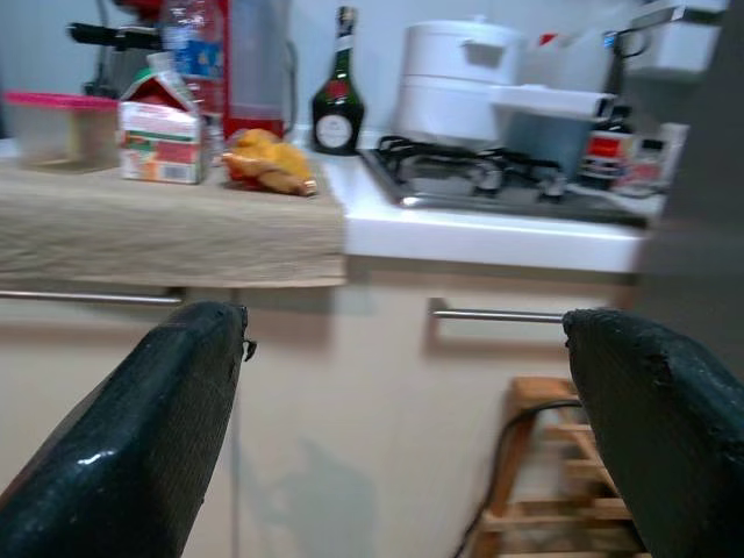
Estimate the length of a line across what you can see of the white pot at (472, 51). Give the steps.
Real span ≈ 18.4 cm
Opposite edges: (406, 45), (523, 56)
Span in the image = √((523 − 406)² + (56 − 45)²) = 118 px
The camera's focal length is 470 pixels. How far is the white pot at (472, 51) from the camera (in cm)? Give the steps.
Distance from the camera = focal length × real span ÷ span in the image = 470 × 18.4 ÷ 118 = 73.3 cm
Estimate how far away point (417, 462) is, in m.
0.53
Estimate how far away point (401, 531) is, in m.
0.57
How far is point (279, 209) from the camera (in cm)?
39.7
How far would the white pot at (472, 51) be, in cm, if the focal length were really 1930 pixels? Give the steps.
Distance from the camera = focal length × real span ÷ span in the image = 1930 × 18.4 ÷ 118 = 300.9 cm
